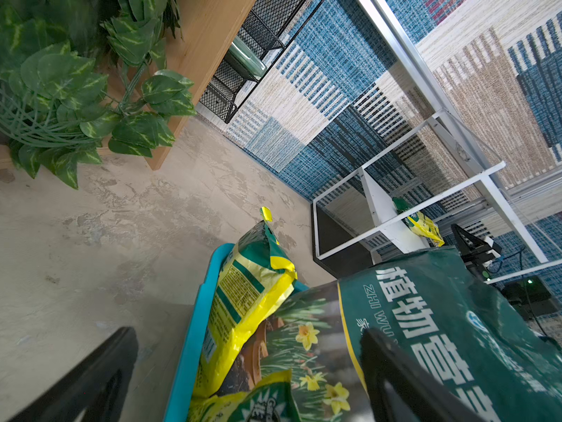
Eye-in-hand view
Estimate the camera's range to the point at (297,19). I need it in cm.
46.8 centimeters
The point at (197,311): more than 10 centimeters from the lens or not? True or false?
true
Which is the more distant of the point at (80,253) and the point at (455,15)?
the point at (455,15)
